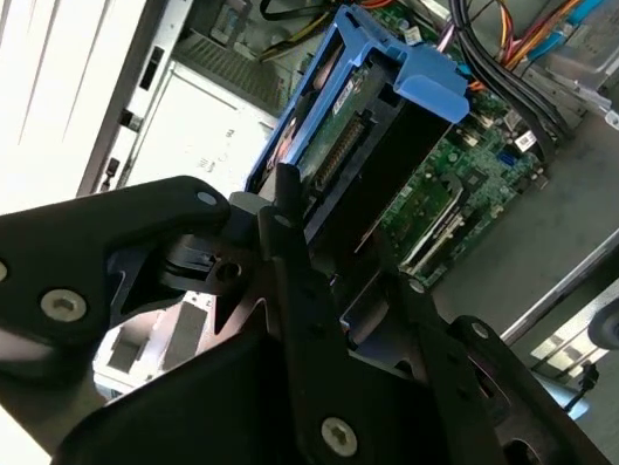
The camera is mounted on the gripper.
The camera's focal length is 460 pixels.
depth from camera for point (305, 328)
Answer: Its depth is about 8.3 centimeters.
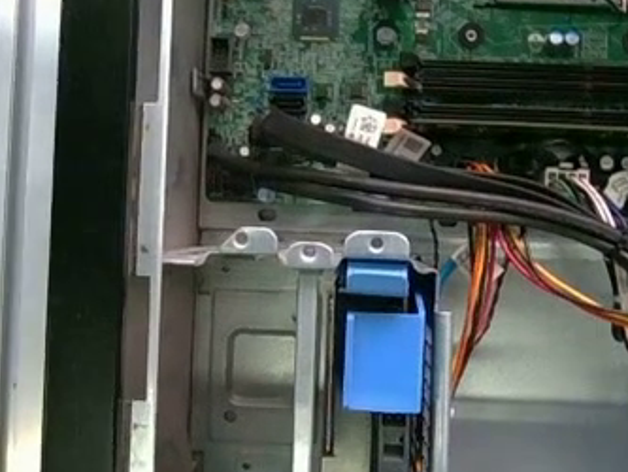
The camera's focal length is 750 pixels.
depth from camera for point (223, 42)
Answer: Its depth is about 33.7 centimeters.
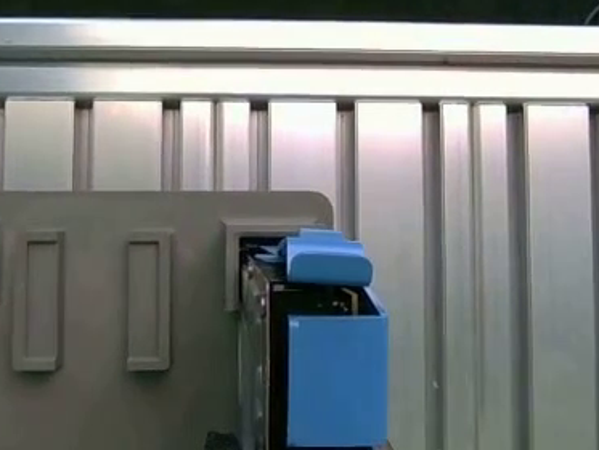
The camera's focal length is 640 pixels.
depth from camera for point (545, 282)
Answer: Its depth is about 30.1 centimeters.
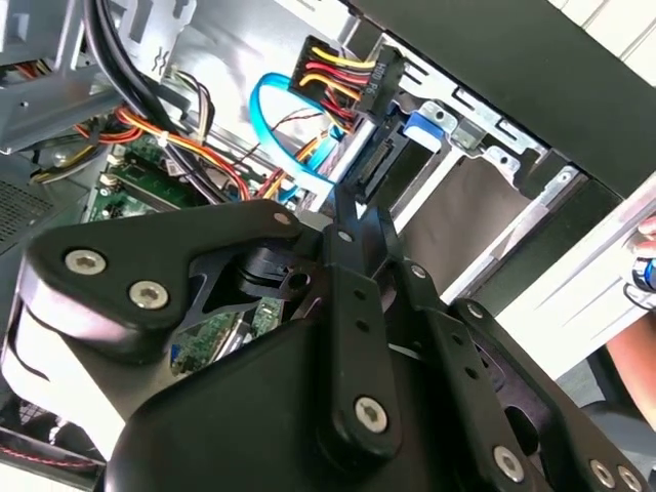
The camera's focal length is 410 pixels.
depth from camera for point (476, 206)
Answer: Its depth is about 26.2 centimeters.
